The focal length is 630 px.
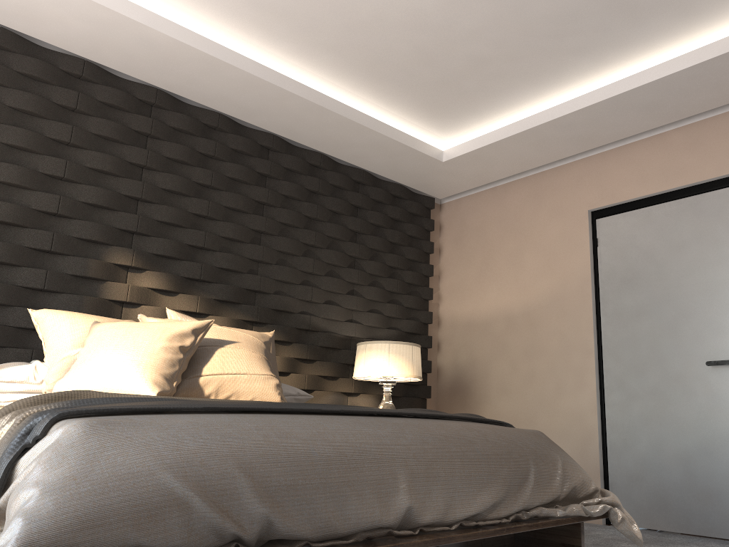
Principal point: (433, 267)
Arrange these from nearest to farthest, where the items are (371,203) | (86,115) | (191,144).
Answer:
(86,115) → (191,144) → (371,203)

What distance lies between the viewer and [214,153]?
393 centimetres

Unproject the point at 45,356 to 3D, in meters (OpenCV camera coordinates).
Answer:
(-1.64, 0.38, 2.65)

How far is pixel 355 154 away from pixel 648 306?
7.58 feet

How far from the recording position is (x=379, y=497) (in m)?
1.68

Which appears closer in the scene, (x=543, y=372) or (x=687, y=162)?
(x=687, y=162)

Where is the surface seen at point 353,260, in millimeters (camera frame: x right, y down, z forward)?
(-596, -52, 4673)

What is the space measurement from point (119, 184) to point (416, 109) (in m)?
1.92

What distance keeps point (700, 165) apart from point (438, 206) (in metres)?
2.31

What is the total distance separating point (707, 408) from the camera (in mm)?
3672

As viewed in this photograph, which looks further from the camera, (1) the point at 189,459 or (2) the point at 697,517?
(2) the point at 697,517

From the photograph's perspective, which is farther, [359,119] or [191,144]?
[359,119]

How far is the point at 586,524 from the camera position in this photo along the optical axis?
3936 mm

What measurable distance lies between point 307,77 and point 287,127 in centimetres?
42

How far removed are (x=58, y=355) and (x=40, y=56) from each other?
5.66 ft

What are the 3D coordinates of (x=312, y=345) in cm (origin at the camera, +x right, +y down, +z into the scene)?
(-82, 53, 424)

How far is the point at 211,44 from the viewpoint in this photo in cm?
341

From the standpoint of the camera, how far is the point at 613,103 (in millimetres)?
3812

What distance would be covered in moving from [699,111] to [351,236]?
2512 mm

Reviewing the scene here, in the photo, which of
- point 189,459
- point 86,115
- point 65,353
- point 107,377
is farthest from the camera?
point 86,115

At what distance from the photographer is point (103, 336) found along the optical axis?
2.46 metres

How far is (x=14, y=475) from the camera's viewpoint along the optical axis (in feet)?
4.51

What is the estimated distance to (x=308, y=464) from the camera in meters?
1.57
